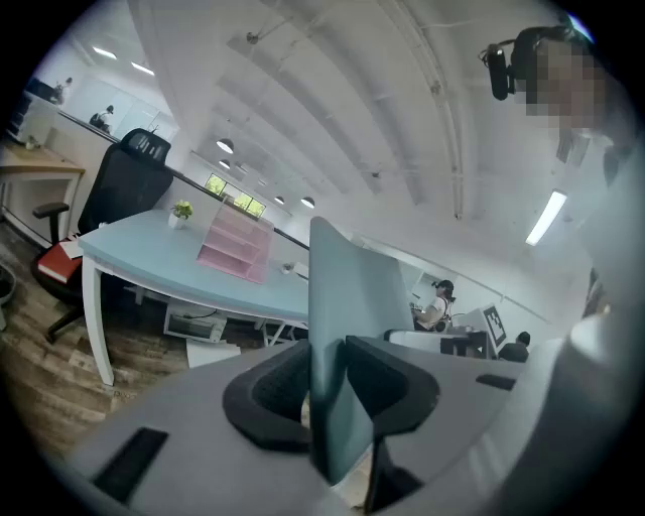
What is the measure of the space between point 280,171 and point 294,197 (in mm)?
1208

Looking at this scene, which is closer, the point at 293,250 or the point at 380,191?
the point at 293,250

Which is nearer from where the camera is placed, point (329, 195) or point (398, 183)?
point (398, 183)

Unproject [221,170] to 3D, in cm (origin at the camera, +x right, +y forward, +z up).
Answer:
(-397.5, 472.5, 344.9)

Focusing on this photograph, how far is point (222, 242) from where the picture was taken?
53.1cm

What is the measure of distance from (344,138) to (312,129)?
0.807 metres

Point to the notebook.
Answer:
(338,324)

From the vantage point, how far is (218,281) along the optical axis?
0.479 meters

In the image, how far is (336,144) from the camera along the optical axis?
3.166m

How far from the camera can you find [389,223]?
4.046 meters

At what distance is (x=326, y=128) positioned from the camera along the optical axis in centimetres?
271.6

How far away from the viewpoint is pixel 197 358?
0.711 m

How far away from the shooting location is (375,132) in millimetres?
2384

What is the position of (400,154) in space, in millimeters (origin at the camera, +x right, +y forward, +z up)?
(1535, 2511, 2118)

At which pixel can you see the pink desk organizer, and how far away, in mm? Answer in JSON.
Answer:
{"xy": [237, 248], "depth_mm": 580}

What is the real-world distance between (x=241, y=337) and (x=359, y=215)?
4469 millimetres

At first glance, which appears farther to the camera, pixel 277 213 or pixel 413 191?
pixel 277 213

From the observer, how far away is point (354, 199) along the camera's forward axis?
477.0cm

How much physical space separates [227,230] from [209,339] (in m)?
0.899
